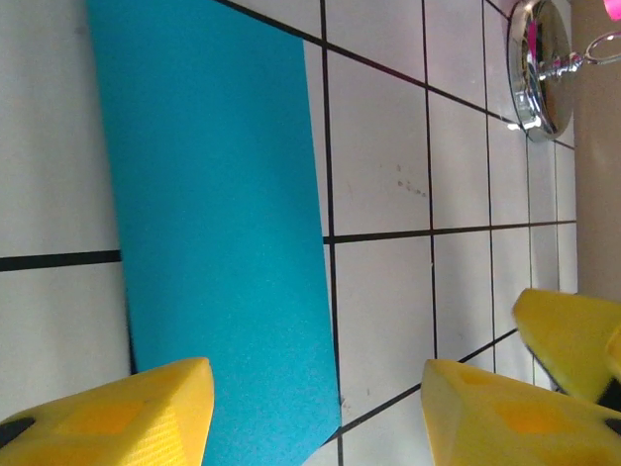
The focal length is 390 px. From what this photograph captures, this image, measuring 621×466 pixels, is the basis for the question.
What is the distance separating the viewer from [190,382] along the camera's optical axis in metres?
0.079

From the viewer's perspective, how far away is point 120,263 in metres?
0.130

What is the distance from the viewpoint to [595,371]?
0.612ft

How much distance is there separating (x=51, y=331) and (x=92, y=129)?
0.211 feet

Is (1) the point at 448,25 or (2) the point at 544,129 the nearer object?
(1) the point at 448,25

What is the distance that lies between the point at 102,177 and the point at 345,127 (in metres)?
0.126

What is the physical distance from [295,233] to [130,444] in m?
0.132

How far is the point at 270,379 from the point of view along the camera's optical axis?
6.78 inches

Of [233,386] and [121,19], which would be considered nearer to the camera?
[121,19]

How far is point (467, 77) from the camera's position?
31.5 cm

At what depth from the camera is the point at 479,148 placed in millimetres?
328

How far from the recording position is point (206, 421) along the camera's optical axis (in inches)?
3.53

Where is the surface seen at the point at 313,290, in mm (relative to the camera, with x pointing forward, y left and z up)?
(191, -1, -28)

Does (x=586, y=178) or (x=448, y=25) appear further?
(x=586, y=178)

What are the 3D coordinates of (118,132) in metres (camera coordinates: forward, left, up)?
(0.130, 0.064, 0.034)

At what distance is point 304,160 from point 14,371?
0.444 ft

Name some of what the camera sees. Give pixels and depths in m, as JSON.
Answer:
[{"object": "sheet", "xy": [213, 223], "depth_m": 0.154}]

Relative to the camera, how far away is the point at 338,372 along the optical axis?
203 mm
